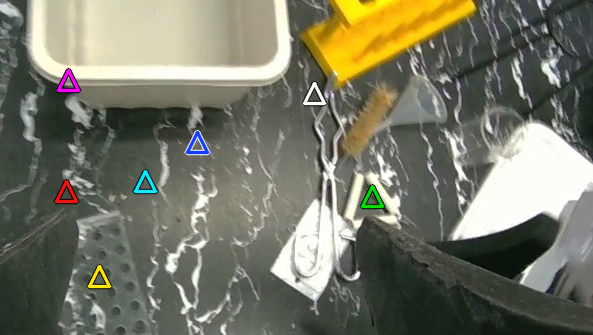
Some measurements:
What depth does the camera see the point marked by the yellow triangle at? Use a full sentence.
The point marked by the yellow triangle sits 452 millimeters from the camera.
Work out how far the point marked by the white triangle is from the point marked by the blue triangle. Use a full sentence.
The direct distance between the point marked by the white triangle and the point marked by the blue triangle works out to 153 millimeters.
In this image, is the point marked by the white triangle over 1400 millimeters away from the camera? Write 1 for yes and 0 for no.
0
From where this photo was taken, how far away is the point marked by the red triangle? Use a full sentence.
The point marked by the red triangle is at a depth of 460 millimeters.
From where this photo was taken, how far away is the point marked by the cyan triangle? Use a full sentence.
The estimated depth of the point marked by the cyan triangle from the camera is 488 millimeters.
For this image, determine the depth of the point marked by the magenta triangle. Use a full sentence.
The depth of the point marked by the magenta triangle is 348 millimeters.
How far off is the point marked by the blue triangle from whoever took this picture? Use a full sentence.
From the look of it, the point marked by the blue triangle is 515 millimeters from the camera.
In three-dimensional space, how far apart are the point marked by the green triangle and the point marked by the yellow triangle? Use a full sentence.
Going straight from the point marked by the green triangle to the point marked by the yellow triangle covers 313 millimeters.
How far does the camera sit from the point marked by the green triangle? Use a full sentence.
Measured from the camera, the point marked by the green triangle is 566 millimeters away.
